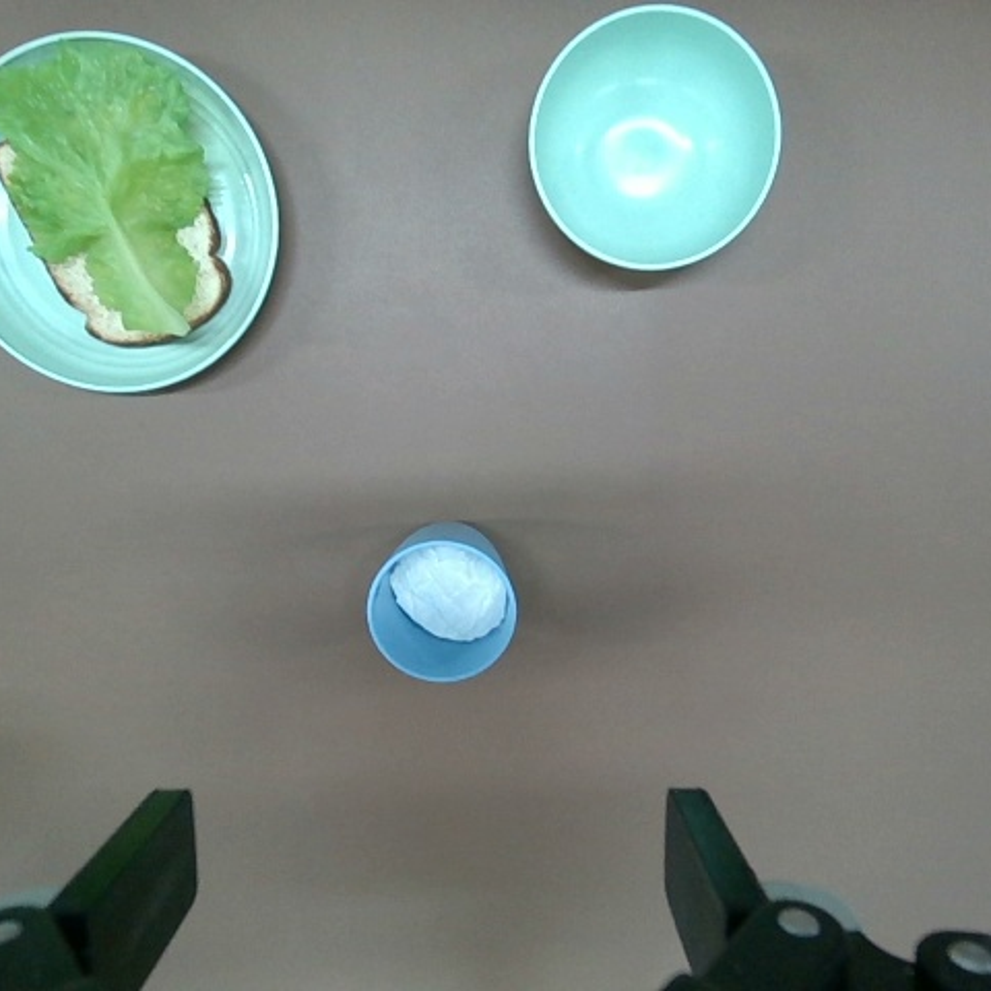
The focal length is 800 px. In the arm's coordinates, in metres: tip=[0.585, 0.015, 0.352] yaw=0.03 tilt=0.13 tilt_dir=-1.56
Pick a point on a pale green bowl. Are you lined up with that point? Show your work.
Pale green bowl: at (653, 135)
Going straight down, the gripper lands at: (468, 482)
Offset right in the image ≈ 0.112 m
Offset up in the image ≈ 0.206 m
Image right, in the arm's axes = (cos(yaw), sin(yaw)) = (cos(0.03), sin(0.03)) = (1.000, 0.030)
Image up, in the arm's axes = (-sin(yaw), cos(yaw)) = (-0.030, 1.000)
Move = offset right · image right + offset up · image up = 0.112 · (1.000, 0.030) + 0.206 · (-0.030, 1.000) = (0.106, 0.209) m
Goal = tip + move = (0.585, 0.015) + (0.106, 0.209) = (0.691, 0.224) m
Length of the move = √(0.106² + 0.209²) = 0.234 m
Lined up (within 0.02 m)? 0.234 ≥ 0.02, so no
